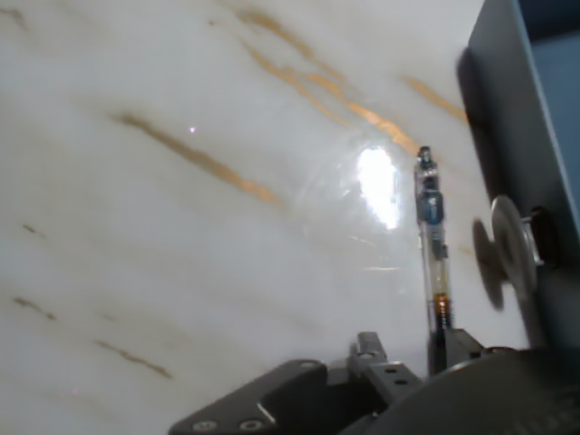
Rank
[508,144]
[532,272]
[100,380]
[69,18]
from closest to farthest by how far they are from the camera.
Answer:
[532,272] → [508,144] → [100,380] → [69,18]

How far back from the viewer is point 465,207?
249 mm

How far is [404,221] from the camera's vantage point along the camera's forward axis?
0.25 metres

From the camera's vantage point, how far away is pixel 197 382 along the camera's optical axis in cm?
24.9

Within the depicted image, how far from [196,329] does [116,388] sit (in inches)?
1.73

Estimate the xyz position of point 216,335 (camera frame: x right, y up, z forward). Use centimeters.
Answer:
(-3.3, -5.4, 25.1)

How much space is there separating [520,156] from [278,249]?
112 mm

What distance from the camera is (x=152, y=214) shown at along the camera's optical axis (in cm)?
26.0

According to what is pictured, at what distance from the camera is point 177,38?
270 mm

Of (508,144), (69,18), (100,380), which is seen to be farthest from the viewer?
(69,18)

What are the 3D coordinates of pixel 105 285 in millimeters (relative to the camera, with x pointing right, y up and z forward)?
(-85, -32, 258)

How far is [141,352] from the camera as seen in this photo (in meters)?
0.25

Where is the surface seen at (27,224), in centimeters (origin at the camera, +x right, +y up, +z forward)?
(-12.3, -0.3, 26.5)

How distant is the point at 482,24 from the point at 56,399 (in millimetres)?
249

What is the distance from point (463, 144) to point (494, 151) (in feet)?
0.05

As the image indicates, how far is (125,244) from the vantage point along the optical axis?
0.852 feet

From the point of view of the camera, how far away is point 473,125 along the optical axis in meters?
0.25

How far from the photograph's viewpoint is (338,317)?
24.7 cm

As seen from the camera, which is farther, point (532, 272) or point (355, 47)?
point (355, 47)

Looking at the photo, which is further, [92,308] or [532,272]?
[92,308]

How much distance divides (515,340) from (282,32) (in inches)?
7.10

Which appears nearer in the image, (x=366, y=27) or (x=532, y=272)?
(x=532, y=272)

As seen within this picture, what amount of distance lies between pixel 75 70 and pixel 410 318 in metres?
0.20
